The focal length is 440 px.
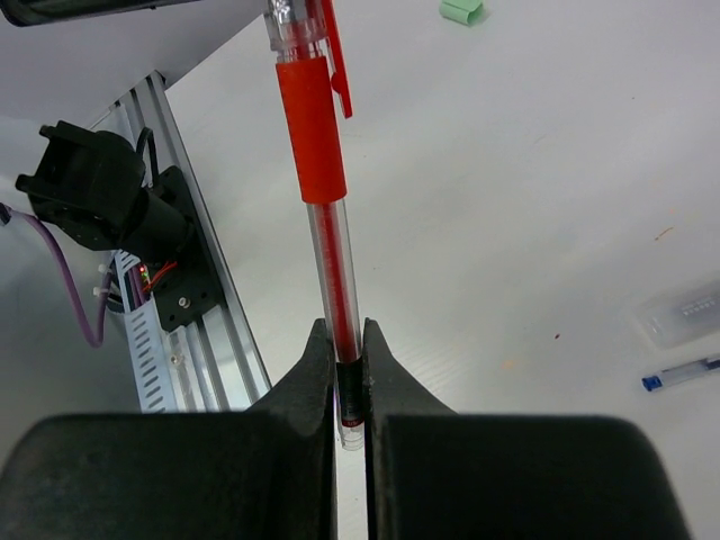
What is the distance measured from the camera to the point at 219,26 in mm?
613

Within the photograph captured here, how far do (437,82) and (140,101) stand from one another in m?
0.432

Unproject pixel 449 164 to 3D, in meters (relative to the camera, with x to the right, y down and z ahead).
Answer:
(0.078, -0.091, 0.375)

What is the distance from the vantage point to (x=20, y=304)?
0.548 metres

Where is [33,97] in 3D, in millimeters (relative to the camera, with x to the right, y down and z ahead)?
(-437, -234, 585)

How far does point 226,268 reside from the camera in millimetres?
433

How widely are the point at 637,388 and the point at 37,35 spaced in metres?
0.724

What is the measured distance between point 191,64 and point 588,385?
650mm

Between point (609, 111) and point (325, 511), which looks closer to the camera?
point (325, 511)

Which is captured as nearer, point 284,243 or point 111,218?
point 111,218

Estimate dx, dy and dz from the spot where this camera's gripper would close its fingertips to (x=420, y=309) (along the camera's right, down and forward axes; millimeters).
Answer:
(50, 9, 189)

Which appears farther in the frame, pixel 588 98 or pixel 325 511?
pixel 588 98

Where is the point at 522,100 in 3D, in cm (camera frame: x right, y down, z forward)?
(14.0, -14.4, 37.0)

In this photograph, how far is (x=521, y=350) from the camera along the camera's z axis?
0.980 feet

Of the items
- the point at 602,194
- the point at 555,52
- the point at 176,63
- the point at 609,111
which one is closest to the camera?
the point at 602,194

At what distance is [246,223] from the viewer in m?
0.443

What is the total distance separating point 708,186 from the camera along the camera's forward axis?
0.290 metres

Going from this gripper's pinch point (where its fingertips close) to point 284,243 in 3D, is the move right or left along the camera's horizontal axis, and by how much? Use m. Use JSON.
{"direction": "left", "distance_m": 0.068}

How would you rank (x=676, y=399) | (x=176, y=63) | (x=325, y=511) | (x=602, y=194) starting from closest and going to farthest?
1. (x=325, y=511)
2. (x=676, y=399)
3. (x=602, y=194)
4. (x=176, y=63)

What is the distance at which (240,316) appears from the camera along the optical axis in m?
0.404

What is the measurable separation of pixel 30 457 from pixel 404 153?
0.391m

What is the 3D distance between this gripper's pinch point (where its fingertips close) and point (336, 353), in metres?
0.033

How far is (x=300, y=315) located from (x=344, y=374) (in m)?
0.267

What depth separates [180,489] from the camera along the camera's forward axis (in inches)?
1.24

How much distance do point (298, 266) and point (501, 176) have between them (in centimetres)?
18.9

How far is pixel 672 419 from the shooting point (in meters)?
0.252

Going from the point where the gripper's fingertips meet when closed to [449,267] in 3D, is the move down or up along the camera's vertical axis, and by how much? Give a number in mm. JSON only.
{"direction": "up", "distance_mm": 24}
